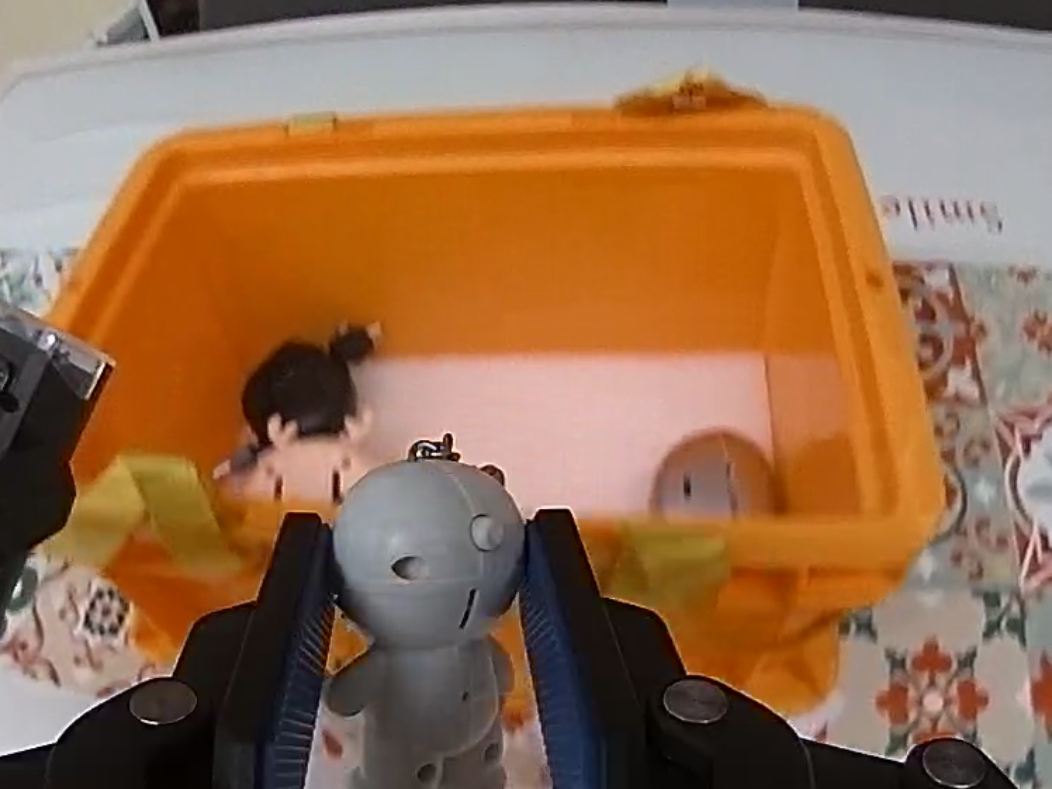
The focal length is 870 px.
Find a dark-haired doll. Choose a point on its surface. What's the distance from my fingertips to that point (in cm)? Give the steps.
Where the fingertips would meet: at (432, 557), depth ≈ 12.9 cm
Dark-haired doll: at (307, 418), depth ≈ 39.3 cm
Ahead = object depth − fingertip depth = 39.3 − 12.9 = 26.4 cm
Right of the fingertips ≈ -5.5 cm
Down from the fingertips ≈ 0.9 cm
Distance = √(ahead² + right² + down²) = √(26.4² + (-5.5)² + 0.9²) = 27.0 cm
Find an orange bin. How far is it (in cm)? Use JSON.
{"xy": [501, 234], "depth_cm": 36.6}
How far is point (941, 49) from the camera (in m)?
0.575
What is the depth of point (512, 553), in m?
0.111
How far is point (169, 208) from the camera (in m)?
0.360
